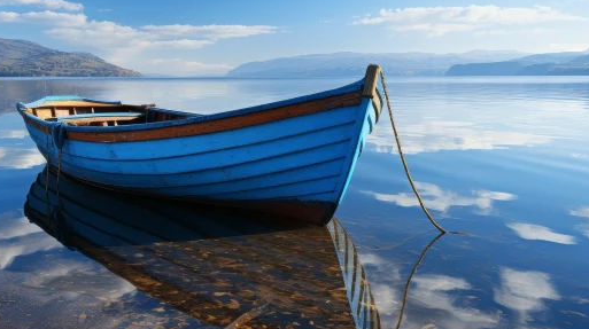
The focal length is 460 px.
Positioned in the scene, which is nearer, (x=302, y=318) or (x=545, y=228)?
(x=302, y=318)

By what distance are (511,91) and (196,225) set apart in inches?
2368

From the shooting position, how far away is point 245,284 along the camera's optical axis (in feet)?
20.2

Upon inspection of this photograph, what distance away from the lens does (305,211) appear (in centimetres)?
860

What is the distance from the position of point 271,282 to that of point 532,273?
375cm

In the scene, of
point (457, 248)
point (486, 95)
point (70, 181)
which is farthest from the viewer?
point (486, 95)

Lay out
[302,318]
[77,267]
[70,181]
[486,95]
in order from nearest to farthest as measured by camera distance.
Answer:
[302,318]
[77,267]
[70,181]
[486,95]

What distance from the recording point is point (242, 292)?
5.89 meters

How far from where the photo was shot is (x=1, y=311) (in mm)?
5041

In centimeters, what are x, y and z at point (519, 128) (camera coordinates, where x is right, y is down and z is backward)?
(1021, -167, -2165)

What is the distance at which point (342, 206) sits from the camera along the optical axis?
32.9 ft

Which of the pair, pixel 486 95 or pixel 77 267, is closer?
pixel 77 267

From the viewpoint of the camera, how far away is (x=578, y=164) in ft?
46.7

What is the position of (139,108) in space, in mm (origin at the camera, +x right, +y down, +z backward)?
(-5230, -1892, -14921)

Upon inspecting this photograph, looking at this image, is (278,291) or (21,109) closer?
(278,291)

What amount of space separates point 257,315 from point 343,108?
3.46 meters

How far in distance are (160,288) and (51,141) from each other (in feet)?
22.7

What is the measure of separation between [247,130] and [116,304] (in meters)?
3.58

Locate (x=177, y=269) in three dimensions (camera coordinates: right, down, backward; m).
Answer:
(-1.70, 1.51, -6.56)

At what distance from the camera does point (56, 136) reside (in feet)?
34.5

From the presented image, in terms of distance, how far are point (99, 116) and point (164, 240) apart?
6.84m

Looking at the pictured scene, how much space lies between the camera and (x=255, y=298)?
573 cm

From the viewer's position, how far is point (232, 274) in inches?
255
